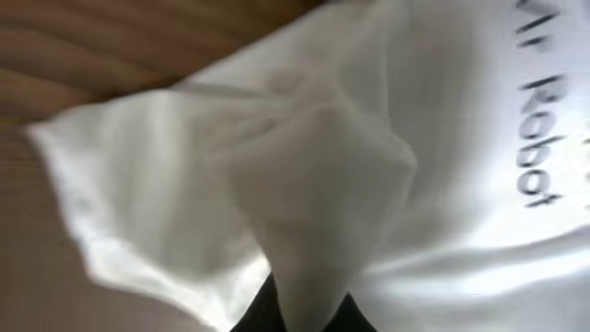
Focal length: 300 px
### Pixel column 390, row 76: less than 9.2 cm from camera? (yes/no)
No

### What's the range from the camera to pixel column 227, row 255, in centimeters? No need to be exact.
13 cm

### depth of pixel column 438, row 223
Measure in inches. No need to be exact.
5 in

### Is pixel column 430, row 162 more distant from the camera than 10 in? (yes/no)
No

